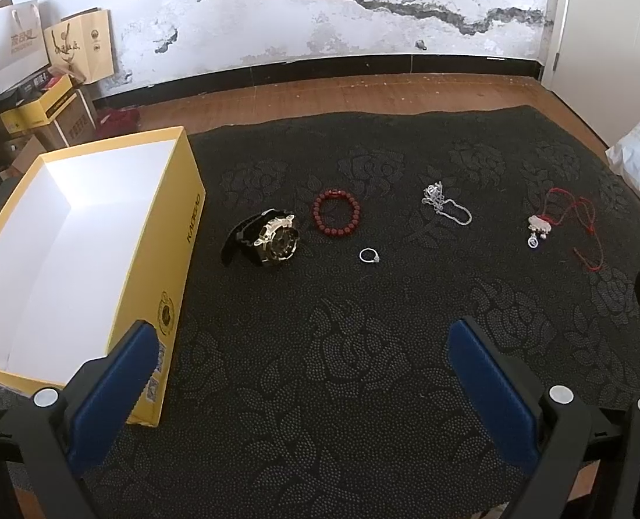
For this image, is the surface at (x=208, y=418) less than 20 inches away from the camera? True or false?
true

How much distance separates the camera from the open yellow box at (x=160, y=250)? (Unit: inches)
It's 11.9 inches away.

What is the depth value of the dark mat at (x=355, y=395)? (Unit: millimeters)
About 295 millimeters.

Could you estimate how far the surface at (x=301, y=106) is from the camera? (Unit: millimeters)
Around 1430 millimeters.

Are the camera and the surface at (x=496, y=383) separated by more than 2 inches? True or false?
true

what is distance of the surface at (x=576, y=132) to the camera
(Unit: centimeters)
Depth: 128.6 centimeters.

